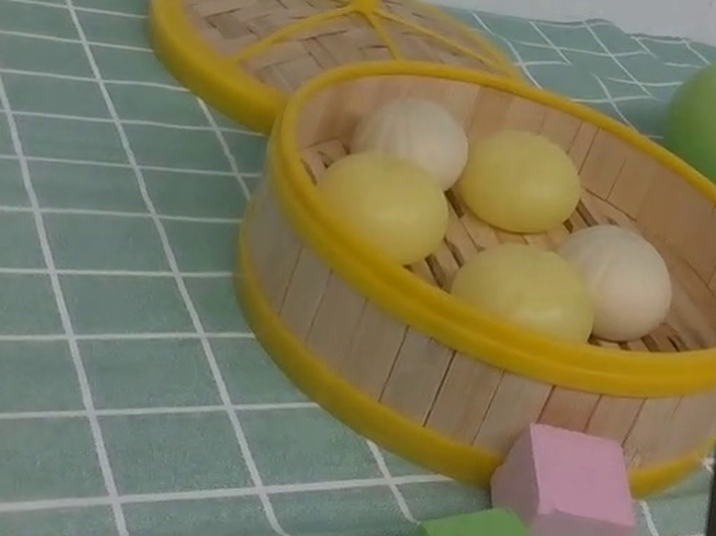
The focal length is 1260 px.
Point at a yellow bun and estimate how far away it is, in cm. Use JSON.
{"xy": [380, 192], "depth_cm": 49.1}
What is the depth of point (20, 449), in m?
0.395
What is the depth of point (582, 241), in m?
0.534
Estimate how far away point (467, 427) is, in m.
0.445
